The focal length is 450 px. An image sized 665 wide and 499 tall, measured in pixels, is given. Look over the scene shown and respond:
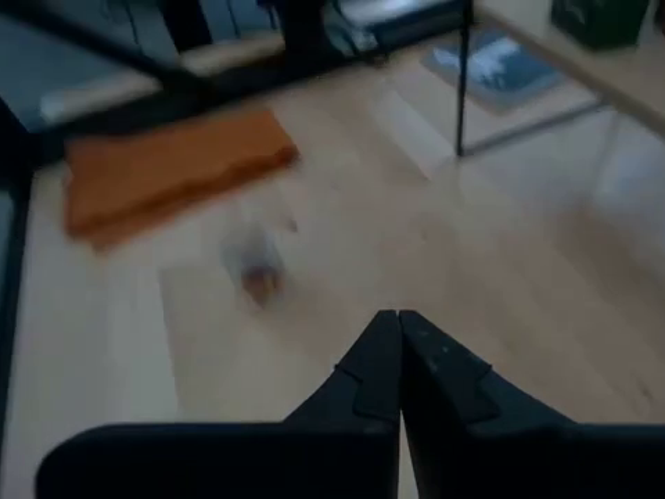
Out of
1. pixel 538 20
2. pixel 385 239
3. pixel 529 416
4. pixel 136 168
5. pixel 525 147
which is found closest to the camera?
pixel 529 416

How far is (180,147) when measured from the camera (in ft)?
1.625

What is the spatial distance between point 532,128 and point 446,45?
20.6 centimetres

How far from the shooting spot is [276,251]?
391 millimetres

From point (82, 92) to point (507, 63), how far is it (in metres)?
0.572

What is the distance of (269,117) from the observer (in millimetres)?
515

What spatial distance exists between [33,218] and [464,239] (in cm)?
43.4

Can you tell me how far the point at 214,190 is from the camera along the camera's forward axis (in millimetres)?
458

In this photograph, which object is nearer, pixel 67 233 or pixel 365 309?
pixel 365 309

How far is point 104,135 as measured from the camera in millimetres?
537

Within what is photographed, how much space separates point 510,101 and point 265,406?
1.318 feet

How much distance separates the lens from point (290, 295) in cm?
35.7

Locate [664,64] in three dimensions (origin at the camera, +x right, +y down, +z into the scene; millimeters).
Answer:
(182, -102, 235)

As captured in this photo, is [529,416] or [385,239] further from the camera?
[385,239]

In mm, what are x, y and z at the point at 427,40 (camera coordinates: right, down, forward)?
(129, -281, 598)

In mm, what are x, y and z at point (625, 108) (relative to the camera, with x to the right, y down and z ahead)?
(152, -73, 223)

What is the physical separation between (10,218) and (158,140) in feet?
0.560

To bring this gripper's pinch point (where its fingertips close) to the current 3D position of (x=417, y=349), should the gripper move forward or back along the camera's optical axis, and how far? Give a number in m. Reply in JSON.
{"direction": "back", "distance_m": 0.028}

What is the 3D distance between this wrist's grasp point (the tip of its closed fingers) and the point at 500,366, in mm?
214

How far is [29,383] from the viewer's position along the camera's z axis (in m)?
0.343

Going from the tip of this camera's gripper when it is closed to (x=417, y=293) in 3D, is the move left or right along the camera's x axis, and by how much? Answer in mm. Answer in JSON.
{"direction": "right", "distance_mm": 49}

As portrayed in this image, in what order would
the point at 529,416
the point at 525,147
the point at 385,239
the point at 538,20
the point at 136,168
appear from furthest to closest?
the point at 136,168 → the point at 525,147 → the point at 385,239 → the point at 538,20 → the point at 529,416

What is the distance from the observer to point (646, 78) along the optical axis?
0.229m

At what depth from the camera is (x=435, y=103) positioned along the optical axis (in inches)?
19.81

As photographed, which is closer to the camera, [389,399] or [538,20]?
[389,399]

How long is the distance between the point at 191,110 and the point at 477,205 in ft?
1.190

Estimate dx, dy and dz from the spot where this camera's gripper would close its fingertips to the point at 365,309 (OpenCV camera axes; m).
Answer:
(0.008, 0.026, 0.229)
